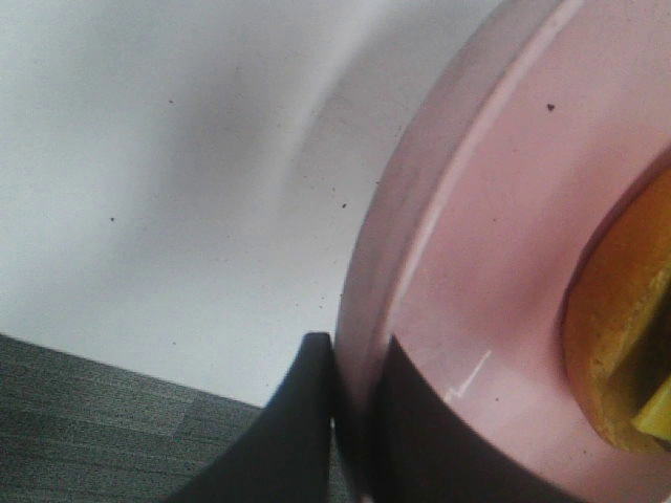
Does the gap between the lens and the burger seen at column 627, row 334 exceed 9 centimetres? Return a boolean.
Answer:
True
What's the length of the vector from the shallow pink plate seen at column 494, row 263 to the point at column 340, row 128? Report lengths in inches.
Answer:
The distance is about 3.8 inches.
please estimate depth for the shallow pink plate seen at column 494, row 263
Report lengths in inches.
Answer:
That's 5.2 inches.
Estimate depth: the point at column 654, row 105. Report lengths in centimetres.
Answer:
Roughly 12.7 centimetres.
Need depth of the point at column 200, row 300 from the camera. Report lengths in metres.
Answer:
About 0.198 metres.
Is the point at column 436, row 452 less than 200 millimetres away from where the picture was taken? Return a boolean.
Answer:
True
